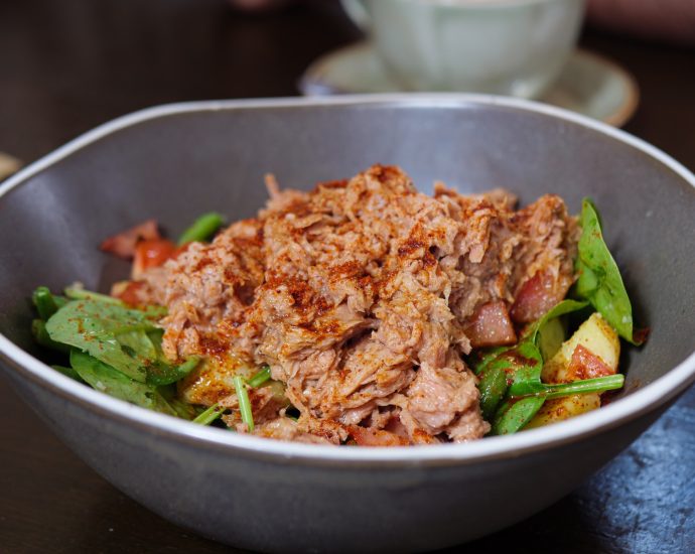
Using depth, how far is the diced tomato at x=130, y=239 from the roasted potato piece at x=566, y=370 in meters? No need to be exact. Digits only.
0.14
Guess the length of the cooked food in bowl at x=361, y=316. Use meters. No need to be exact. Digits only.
0.15
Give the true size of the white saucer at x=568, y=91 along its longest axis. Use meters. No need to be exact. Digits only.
0.15
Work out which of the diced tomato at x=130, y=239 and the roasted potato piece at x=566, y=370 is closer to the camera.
roasted potato piece
